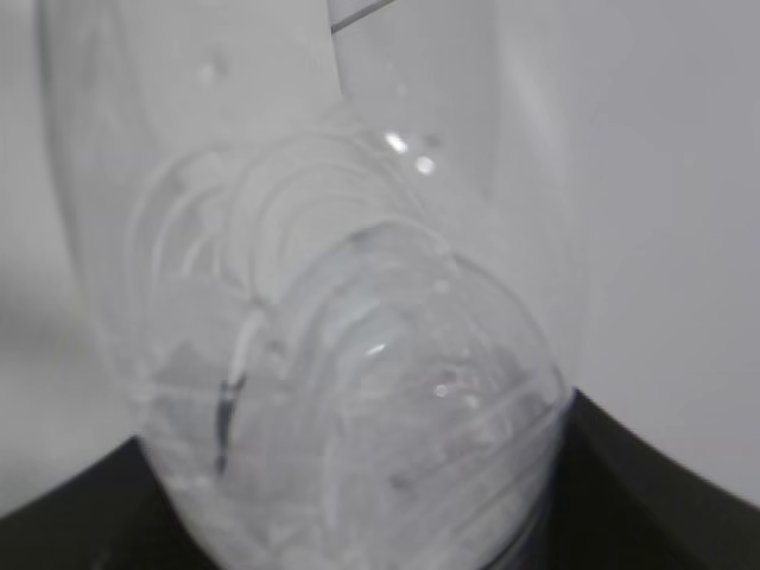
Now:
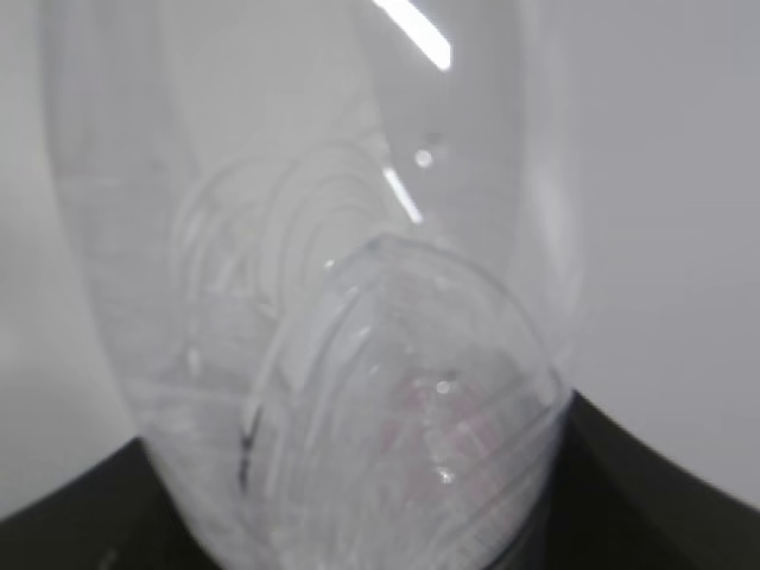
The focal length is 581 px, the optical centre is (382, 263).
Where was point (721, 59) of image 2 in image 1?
out of view
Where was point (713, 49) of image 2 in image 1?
out of view
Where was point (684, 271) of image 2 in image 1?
out of view
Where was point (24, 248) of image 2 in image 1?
[152, 345]
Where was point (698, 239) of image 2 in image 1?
out of view
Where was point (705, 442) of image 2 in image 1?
out of view
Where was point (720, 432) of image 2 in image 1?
out of view
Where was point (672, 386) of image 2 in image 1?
out of view
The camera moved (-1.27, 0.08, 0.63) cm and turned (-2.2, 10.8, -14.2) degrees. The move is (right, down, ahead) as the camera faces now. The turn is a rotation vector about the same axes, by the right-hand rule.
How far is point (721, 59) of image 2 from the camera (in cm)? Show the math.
In image 1: out of view, so can't triangulate
Depth ≈ 30.6 cm
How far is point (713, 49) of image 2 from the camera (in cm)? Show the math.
In image 1: out of view, so can't triangulate
Depth ≈ 30.6 cm
